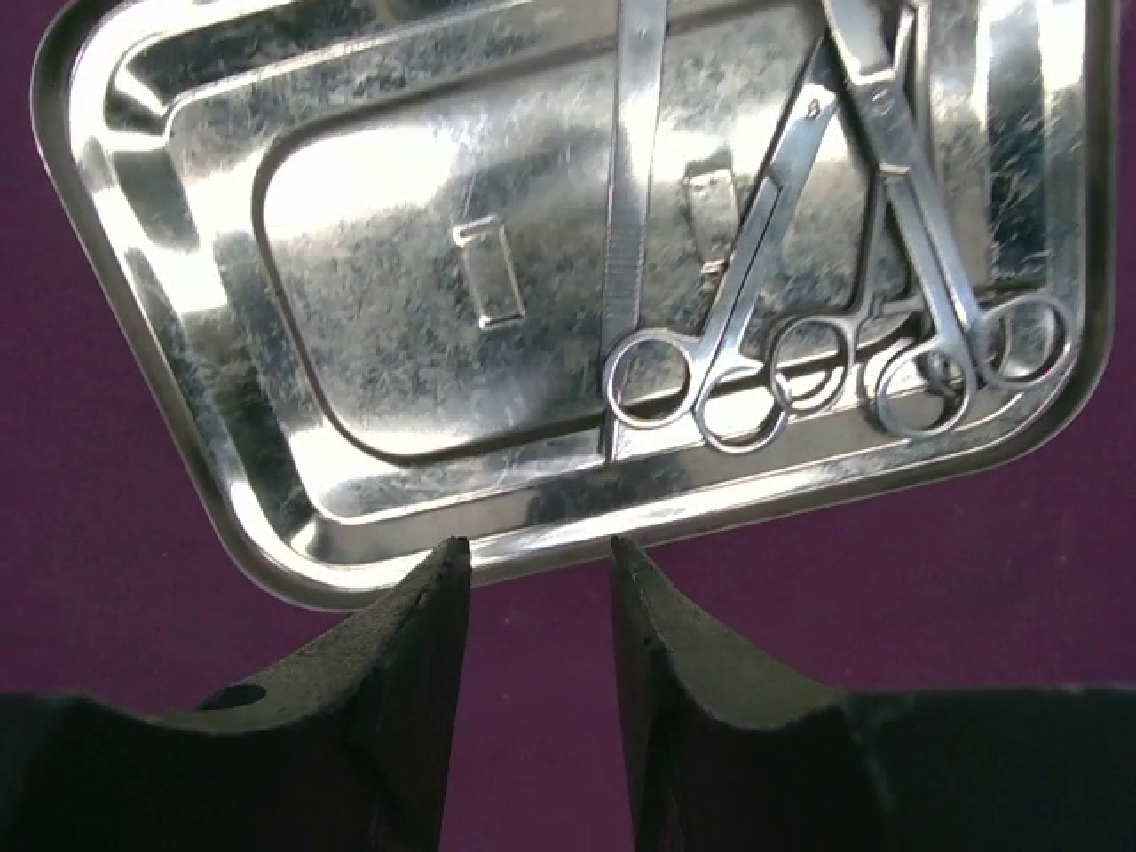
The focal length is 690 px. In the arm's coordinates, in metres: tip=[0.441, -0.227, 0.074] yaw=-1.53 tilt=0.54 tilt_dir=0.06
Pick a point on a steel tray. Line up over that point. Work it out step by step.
Steel tray: pixel (338, 203)
Going straight down, the gripper lands at: (550, 462)
Error right in the picture ≈ -0.054 m
Error up in the picture ≈ 0.069 m
Picture right, in the arm's axes = (cos(yaw), sin(yaw)) = (cos(-1.53), sin(-1.53)) = (0.041, -0.999)
Picture up, in the arm's axes = (-sin(yaw), cos(yaw)) = (0.999, 0.041)
Move = error right × picture right + error up × picture up = -0.054 × (0.041, -0.999) + 0.069 × (0.999, 0.041) = (0.067, 0.057) m
Target = tip + move = (0.441, -0.227) + (0.067, 0.057) = (0.508, -0.170) m
Distance to move = √(0.067² + 0.057²) = 0.088 m
Already lined up (within 0.02 m)? 0.088 ≥ 0.02, so no
